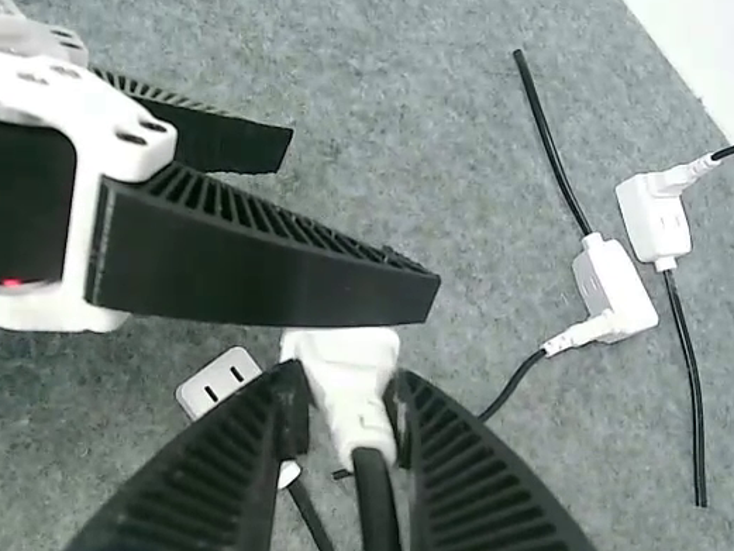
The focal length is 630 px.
The white plug at pixel (x=351, y=384) or pixel (x=127, y=520), which one's closer? Reply in plain English.
Going with pixel (x=127, y=520).
What's the z-distance of pixel (x=137, y=33) from the camera in millimetres? Roughly is fine. Reply in plain English.
316 millimeters.
How much farther than pixel (x=23, y=415) is pixel (x=691, y=350) from the camera in millimetres? Roughly is fine. Reply in plain English.
Something like 112 millimeters.
Let me check the distance from pixel (x=23, y=415) to the white plug at pixel (x=351, y=384). I need it in millimetres. Roughly is fine. Reply in plain English.
approx 175 millimeters
How far away from the viewer does pixel (x=430, y=126) sit in millimetres? Roughly is fine. Reply in plain English.
About 352 millimeters from the camera.
Based on this photo, what's the distance between pixel (x=127, y=520) and pixel (x=576, y=140) in millimetres? Roughly is fine. Reply in plain English.
Estimated: 358 millimeters.
In this image, is pixel (x=591, y=233) over 200 millimeters away from the camera? (yes/no)
yes
What depth would a depth sensor at the camera report for pixel (x=576, y=140) in millimetres? Roughly is fine. Reply in plain English.
Its depth is about 384 millimeters.
